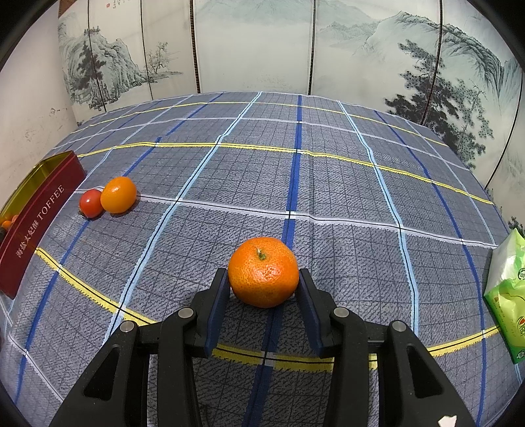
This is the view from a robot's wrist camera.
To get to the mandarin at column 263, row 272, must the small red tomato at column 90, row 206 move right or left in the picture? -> right
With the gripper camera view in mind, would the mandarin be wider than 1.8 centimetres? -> yes
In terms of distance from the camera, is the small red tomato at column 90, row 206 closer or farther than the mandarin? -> farther
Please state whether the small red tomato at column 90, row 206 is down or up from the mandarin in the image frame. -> up
